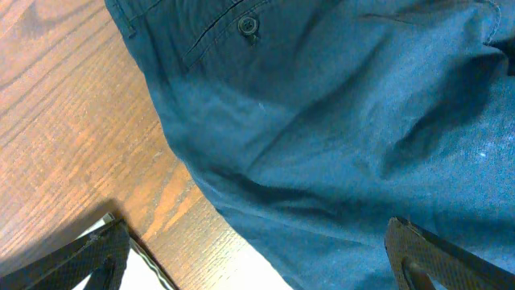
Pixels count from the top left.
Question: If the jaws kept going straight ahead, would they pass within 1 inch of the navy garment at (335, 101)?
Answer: no

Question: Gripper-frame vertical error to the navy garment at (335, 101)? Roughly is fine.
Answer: up: 0.02 metres

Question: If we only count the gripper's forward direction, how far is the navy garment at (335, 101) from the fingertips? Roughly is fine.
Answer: 0.11 metres

